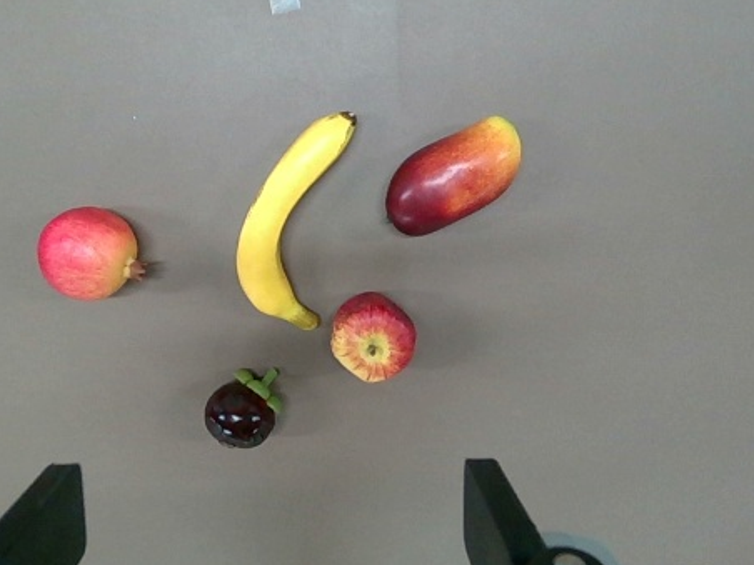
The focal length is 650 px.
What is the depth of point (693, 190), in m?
0.544
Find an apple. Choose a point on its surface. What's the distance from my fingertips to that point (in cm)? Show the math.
Where the fingertips would meet: pixel (278, 476), depth ≈ 16.4 cm
Apple: pixel (372, 337), depth ≈ 51.9 cm
Ahead = object depth − fingertip depth = 51.9 − 16.4 = 35.5 cm
Right of the fingertips ≈ 5.4 cm
Down from the fingertips ≈ 2.2 cm
Straight-line distance = √(ahead² + right² + down²) = √(35.5² + 5.4² + 2.2²) = 36.0 cm
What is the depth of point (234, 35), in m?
0.536
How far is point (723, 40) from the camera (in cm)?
52.0
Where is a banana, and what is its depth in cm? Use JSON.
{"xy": [284, 217], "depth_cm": 53.9}
